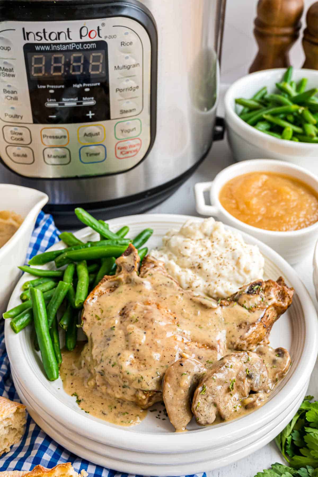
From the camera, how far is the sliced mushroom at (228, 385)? around 23 in
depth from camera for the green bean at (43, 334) around 25 in
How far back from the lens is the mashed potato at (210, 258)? around 28 in
